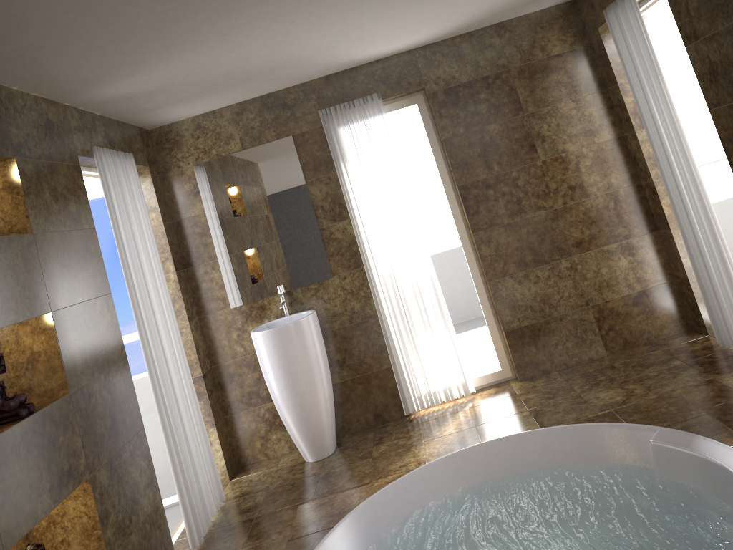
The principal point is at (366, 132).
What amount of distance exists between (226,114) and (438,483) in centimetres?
284

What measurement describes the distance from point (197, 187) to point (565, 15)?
119 inches

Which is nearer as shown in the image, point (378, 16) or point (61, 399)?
point (61, 399)

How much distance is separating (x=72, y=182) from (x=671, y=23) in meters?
3.86

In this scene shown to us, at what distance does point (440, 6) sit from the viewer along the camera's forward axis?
3.76m

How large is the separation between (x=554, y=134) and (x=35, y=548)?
147 inches

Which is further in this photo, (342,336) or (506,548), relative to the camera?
(342,336)

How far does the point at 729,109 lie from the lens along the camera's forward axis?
3.11 metres

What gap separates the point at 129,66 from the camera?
317 cm

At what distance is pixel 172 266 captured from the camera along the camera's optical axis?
431 centimetres

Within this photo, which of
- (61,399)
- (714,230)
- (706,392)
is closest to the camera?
(61,399)

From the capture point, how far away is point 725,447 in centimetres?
233

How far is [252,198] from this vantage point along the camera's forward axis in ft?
14.9

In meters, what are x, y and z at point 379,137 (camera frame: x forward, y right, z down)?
(4.53, 0.10, 0.03)

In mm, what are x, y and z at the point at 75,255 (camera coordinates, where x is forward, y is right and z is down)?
(3070, -1444, 608)

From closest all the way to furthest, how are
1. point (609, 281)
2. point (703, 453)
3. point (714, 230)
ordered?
point (703, 453) → point (714, 230) → point (609, 281)

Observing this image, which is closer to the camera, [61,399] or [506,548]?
[506,548]

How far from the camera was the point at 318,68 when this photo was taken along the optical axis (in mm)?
4359

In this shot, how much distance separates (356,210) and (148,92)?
1672 mm

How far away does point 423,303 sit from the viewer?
14.3 feet

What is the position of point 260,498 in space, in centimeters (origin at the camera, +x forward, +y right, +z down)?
(370, -64, 219)

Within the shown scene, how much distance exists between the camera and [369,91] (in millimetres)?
4603

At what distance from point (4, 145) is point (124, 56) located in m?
0.66
